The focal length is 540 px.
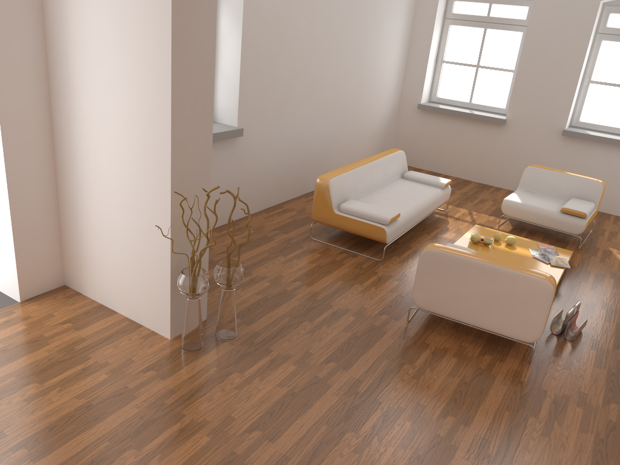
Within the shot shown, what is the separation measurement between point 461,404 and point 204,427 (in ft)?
4.99

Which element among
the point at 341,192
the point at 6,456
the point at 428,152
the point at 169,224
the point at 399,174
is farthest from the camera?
the point at 428,152

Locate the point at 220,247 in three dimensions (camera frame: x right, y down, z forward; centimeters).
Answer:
(-83, 14, 502)

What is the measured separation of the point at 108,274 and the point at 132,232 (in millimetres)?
467

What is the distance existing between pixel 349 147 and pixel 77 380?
5160 mm

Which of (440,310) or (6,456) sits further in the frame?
(440,310)

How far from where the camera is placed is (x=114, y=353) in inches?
133

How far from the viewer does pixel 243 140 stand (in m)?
5.43

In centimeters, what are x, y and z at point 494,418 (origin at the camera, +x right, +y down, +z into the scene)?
(109, 109, 315)

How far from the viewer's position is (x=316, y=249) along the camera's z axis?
518 cm

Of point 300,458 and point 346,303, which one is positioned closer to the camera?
point 300,458

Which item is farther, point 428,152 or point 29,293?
point 428,152

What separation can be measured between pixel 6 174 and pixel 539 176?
18.5 ft

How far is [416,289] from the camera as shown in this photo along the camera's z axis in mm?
3918

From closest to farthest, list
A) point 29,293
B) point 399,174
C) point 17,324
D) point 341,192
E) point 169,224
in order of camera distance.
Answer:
point 169,224
point 17,324
point 29,293
point 341,192
point 399,174

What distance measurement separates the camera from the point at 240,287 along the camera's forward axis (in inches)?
171

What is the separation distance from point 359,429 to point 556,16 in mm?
6382

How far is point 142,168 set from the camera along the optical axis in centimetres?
326

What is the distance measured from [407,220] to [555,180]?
228 centimetres

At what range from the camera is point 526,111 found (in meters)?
7.54

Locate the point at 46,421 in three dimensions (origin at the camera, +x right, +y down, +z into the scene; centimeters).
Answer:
(-136, 98, 278)

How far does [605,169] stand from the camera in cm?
719

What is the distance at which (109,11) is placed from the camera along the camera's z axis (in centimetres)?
305
